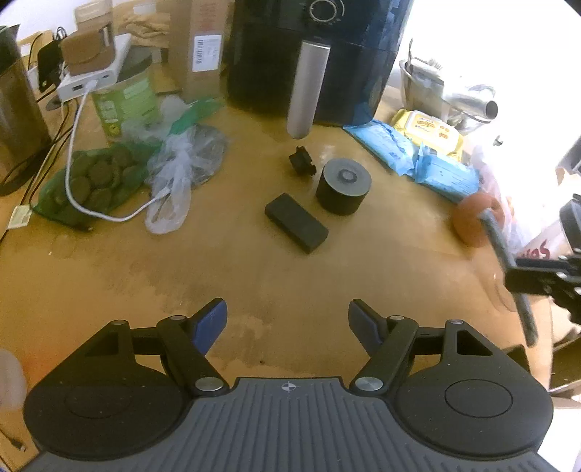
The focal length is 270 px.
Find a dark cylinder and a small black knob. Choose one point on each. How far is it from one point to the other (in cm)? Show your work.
Dark cylinder: pixel (343, 186), depth ~ 28.4 cm
Small black knob: pixel (302, 161), depth ~ 30.9 cm
Difference in the image plane ~ 5.6 cm
Depth difference = 30.9 - 28.4 = 2.5 cm
Straight-line distance = sqrt(difference in the image plane**2 + depth difference**2) = sqrt(5.6**2 + 2.5**2) = 6.1 cm
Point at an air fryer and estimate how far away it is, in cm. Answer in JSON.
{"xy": [312, 55], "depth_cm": 24.3}
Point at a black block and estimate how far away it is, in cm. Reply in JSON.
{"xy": [296, 222], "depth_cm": 27.4}
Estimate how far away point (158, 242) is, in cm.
25.8
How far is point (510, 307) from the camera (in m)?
0.262
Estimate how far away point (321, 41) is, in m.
0.260
